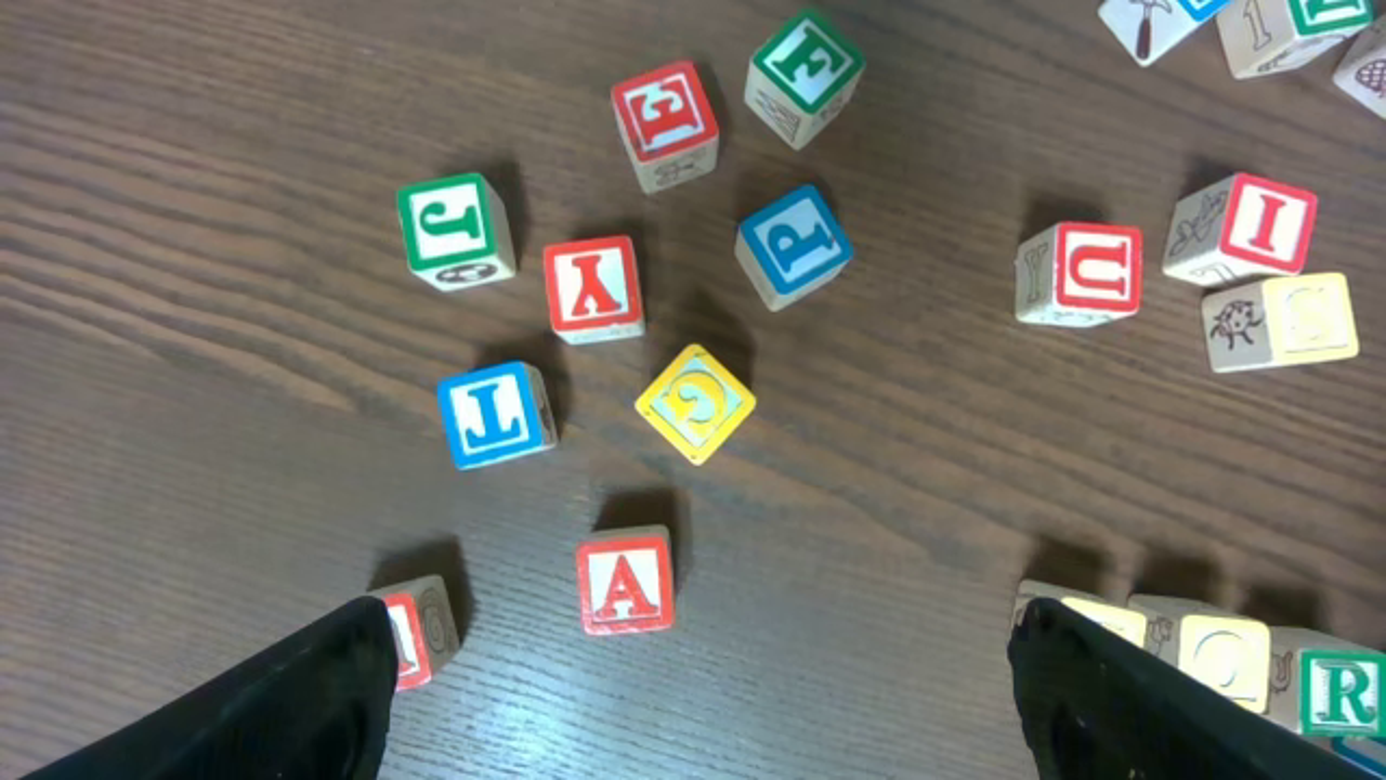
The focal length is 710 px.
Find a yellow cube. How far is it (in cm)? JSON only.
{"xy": [694, 406], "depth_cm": 23.4}
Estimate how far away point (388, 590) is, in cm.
24.1
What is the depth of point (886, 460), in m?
0.26
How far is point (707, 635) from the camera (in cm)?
25.9
